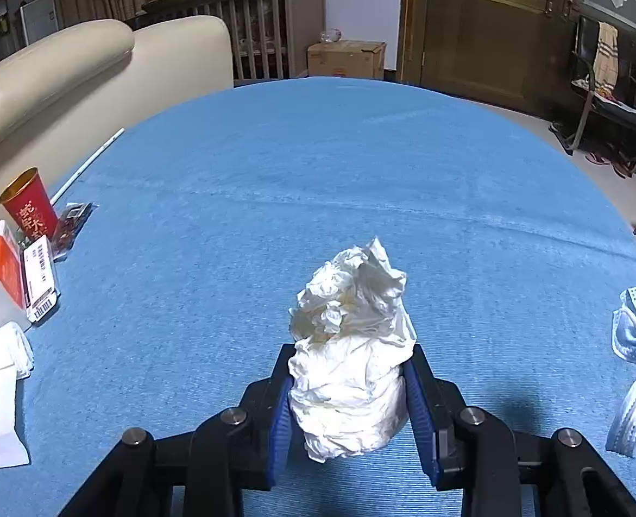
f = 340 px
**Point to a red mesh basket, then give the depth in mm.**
No red mesh basket in view, so I can't say.

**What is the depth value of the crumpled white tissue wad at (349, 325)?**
106 mm

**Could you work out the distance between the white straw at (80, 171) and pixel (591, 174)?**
2334 mm

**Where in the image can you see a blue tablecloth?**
(295, 178)

